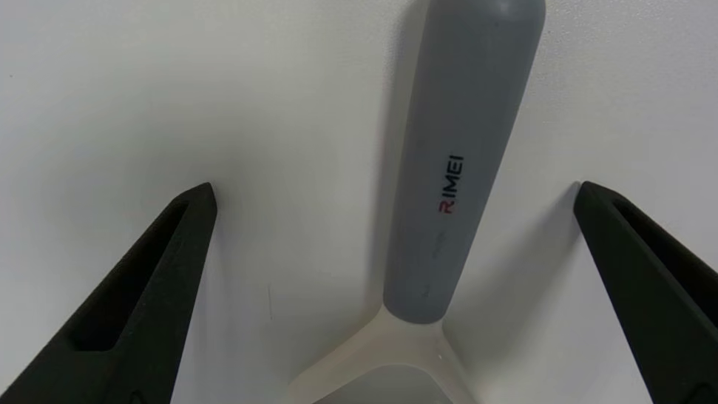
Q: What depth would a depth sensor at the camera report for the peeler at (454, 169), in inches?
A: 4.0 inches
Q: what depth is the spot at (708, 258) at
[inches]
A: 5.1 inches
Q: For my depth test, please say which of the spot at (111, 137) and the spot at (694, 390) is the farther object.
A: the spot at (111, 137)
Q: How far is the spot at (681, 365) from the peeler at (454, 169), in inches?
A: 2.1 inches
